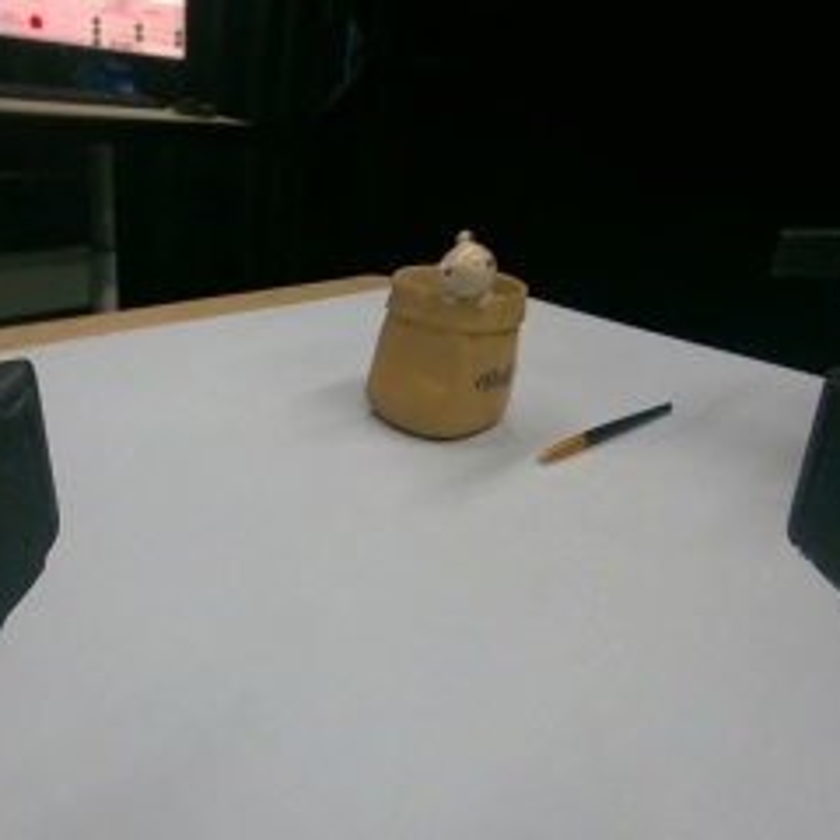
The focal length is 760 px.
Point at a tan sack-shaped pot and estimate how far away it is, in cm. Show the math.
Pixel: (446, 355)
Opposite edges: (376, 341), (517, 365)
Size in pixels = √((517 - 376)² + (365 - 341)²) = 143 px
Physical size ≈ 7.9 cm
Distance = focal length · physical size / size in pixels = 760 · 7.9 / 143 = 42.0 cm
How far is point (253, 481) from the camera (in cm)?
34.9
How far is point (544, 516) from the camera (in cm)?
34.8
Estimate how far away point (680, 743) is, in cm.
22.4
